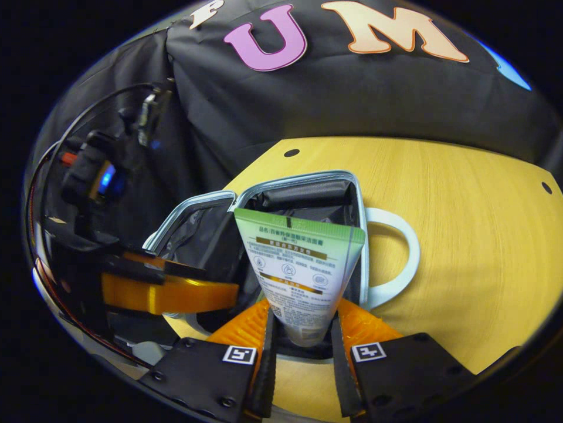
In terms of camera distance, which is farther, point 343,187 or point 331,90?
point 331,90

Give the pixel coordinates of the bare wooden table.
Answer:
(484,235)

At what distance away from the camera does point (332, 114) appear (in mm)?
511

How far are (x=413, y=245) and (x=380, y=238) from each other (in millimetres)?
82

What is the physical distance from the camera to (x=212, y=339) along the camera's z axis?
7.4cm

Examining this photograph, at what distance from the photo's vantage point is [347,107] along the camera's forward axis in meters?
0.47

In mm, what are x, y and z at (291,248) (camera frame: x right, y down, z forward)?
(4, 16, 72)

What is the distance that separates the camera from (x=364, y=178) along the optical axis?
0.40m

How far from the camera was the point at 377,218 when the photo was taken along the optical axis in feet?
0.83

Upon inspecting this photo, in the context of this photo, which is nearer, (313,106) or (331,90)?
(331,90)

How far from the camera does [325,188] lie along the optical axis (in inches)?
12.83

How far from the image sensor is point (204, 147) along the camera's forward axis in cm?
81.1

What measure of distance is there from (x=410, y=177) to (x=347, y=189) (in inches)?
7.30

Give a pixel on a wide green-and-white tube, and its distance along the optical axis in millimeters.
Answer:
(302, 264), 73 millimeters

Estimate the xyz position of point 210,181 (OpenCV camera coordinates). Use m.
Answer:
(-0.351, -0.166, 0.877)

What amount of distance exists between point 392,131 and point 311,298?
0.60 meters

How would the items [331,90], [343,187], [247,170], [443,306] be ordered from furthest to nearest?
[247,170], [331,90], [343,187], [443,306]

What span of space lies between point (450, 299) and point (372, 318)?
193mm

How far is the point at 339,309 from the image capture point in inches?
4.25
